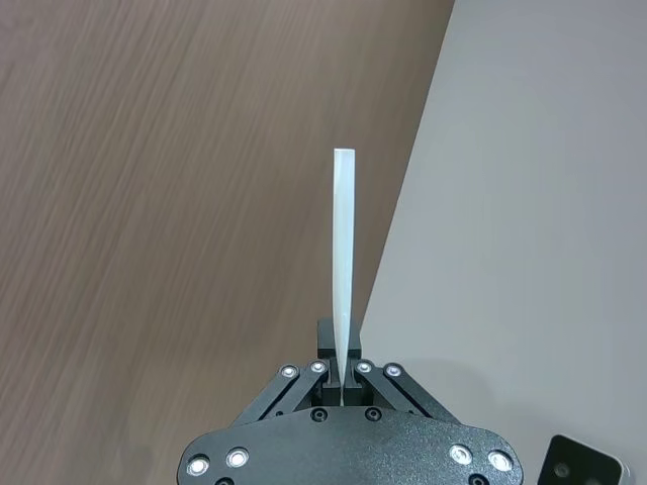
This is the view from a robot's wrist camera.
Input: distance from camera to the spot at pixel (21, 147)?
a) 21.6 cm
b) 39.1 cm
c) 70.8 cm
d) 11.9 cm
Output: a
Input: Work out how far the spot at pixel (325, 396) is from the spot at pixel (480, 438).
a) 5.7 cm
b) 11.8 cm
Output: a
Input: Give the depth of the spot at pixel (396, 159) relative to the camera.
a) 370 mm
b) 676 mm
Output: b
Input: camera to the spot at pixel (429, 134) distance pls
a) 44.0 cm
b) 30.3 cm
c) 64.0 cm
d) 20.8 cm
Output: c
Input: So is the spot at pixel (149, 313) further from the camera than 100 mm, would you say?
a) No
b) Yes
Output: b
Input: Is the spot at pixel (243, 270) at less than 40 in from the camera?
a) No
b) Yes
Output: b
